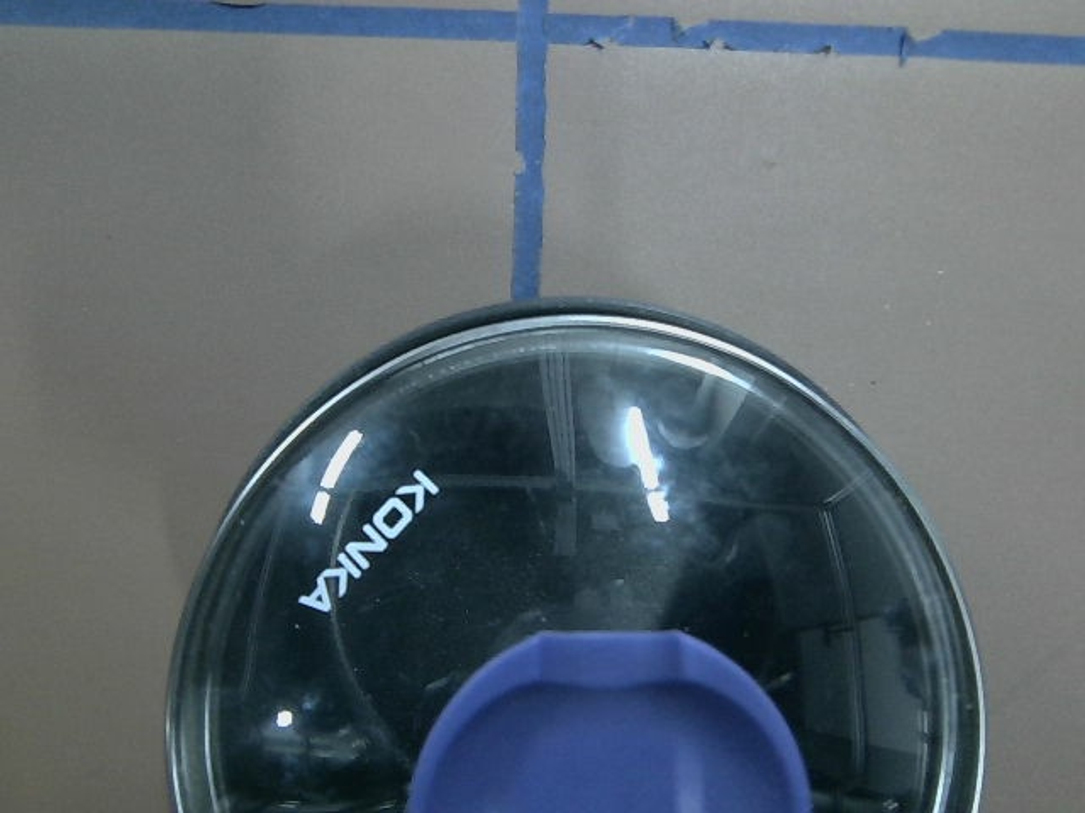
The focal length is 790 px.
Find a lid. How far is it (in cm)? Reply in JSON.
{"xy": [582, 464], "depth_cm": 18.9}
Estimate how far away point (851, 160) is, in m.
0.265
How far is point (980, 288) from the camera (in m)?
0.269
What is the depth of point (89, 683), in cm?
26.2
